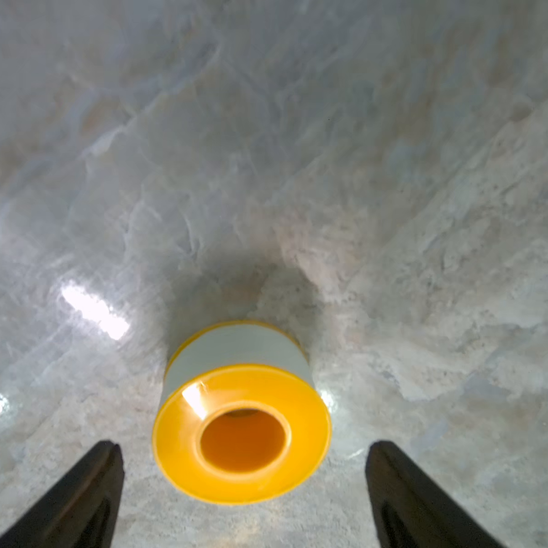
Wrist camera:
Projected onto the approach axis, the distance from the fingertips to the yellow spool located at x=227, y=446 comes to 9 millimeters.
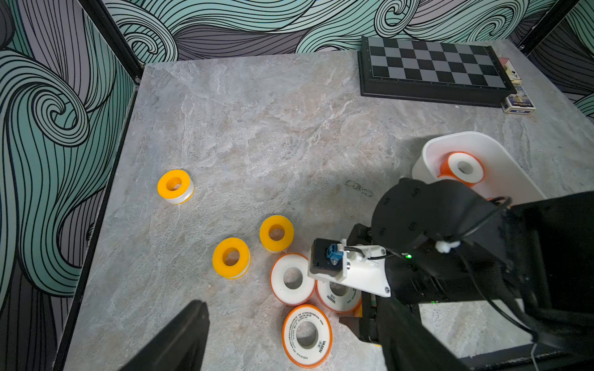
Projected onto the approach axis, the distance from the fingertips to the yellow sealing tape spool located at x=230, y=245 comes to 206 millimeters.
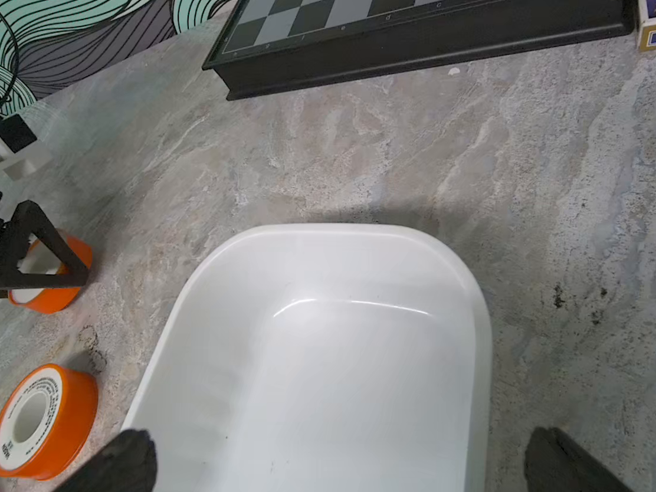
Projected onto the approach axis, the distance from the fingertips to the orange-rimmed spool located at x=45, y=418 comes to 128 millimeters.
